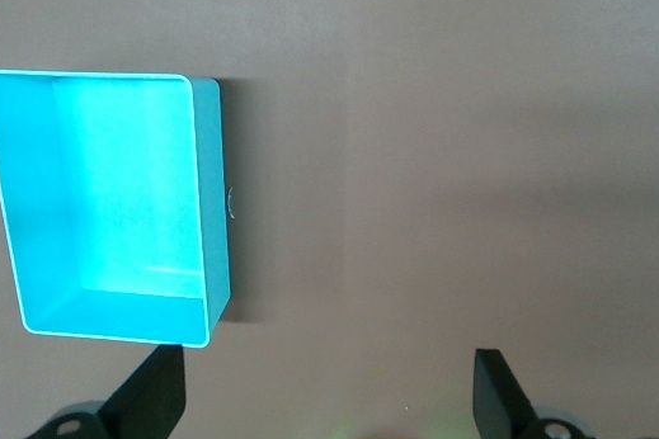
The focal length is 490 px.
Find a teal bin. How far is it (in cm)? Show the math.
Position in the image: (109, 160)
Edges: (104, 74), (104, 338)
Size in pixels = 338 − 74 = 264 px
Actual size ≈ 32.9 cm
Distance from the camera = focal length × actual size ÷ size in pixels = 490 × 32.9 ÷ 264 = 61.1 cm
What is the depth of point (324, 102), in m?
0.598
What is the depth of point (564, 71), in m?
0.562
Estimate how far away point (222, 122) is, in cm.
61.6
